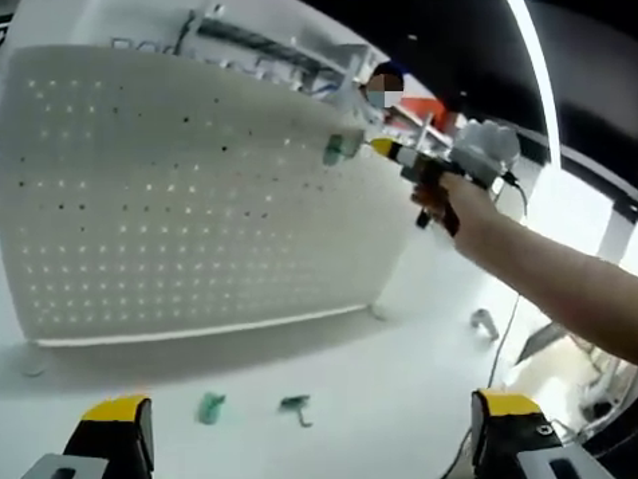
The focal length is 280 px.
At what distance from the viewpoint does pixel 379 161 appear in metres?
0.458

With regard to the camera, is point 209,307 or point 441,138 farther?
point 441,138

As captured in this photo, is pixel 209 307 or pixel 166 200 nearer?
pixel 166 200

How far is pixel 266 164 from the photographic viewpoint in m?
0.342

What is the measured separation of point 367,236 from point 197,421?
0.421 metres

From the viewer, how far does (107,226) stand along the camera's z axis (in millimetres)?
252

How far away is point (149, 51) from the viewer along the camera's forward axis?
0.197m

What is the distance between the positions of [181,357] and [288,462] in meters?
0.208

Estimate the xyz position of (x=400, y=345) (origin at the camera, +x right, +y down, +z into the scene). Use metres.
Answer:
(0.176, 0.223, 0.563)

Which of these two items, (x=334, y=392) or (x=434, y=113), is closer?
(x=334, y=392)

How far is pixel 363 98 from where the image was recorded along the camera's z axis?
1.551 meters

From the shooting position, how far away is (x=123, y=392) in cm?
25.2

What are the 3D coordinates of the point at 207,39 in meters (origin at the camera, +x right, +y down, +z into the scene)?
(-0.974, -1.836, 1.966)

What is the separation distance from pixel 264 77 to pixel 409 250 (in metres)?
1.760

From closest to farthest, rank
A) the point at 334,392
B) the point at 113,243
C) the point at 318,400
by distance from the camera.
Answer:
the point at 113,243
the point at 318,400
the point at 334,392

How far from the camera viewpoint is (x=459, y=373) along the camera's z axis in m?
0.525

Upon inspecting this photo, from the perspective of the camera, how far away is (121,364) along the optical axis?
0.287 meters

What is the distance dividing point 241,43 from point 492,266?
2774mm

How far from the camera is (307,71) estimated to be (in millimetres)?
2769

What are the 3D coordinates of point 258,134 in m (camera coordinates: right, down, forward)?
(-0.071, -0.125, 0.316)

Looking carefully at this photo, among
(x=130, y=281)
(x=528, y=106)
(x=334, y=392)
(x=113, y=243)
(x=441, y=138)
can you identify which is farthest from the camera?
(x=441, y=138)

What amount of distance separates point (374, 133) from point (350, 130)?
5.2 centimetres

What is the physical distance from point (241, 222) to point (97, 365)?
283mm
